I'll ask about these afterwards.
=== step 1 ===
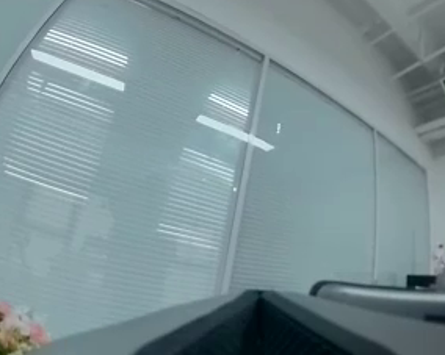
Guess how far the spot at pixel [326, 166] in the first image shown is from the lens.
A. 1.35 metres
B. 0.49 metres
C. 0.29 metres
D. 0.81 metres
A. 1.35 metres

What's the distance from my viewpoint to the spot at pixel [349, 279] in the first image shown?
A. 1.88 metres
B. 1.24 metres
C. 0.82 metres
B. 1.24 metres

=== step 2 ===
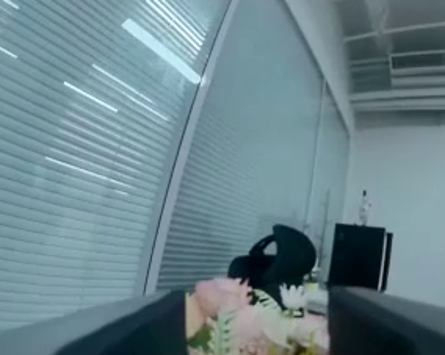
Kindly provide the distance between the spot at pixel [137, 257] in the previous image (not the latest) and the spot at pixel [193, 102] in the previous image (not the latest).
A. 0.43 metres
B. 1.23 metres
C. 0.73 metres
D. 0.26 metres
C. 0.73 metres

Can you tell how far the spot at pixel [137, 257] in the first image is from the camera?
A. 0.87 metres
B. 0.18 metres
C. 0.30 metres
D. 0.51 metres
A. 0.87 metres

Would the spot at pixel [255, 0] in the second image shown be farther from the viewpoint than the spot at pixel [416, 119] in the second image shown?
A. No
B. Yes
A. No

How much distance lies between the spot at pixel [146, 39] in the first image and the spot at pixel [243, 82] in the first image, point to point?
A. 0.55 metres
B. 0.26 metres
A. 0.55 metres

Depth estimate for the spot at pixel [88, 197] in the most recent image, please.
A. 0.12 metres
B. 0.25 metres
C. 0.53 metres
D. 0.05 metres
C. 0.53 metres

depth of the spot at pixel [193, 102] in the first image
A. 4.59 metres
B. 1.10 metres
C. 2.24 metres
B. 1.10 metres

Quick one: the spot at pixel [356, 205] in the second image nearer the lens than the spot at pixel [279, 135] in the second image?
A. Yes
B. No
B. No

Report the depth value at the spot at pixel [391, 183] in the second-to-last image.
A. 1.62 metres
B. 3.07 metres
A. 1.62 metres

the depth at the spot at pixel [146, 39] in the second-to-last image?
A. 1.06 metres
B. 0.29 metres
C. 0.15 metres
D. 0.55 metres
A. 1.06 metres

